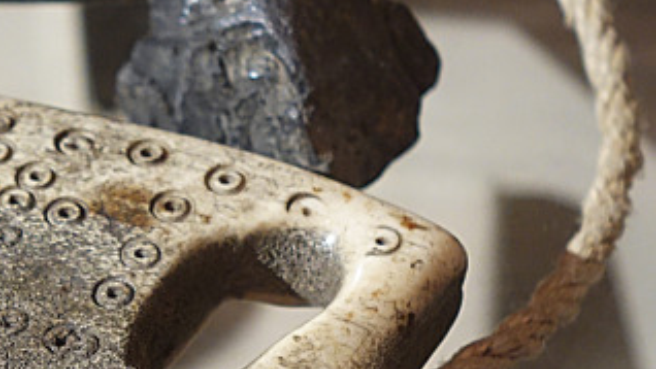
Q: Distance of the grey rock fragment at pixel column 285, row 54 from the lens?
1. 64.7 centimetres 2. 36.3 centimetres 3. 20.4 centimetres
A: 2
